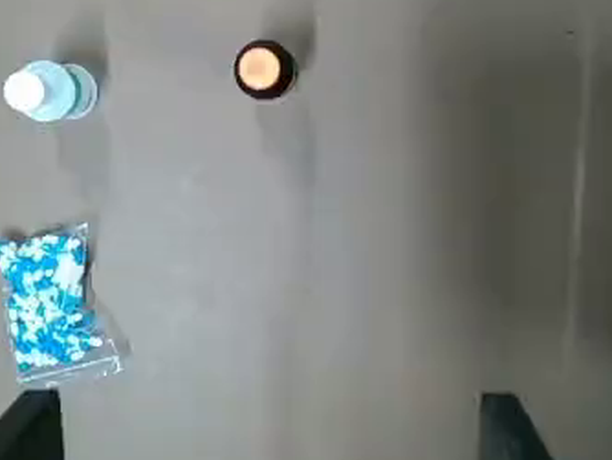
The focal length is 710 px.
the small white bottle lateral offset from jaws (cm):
19 to the left
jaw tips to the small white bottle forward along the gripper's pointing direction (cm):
37
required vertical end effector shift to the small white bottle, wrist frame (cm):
6 up
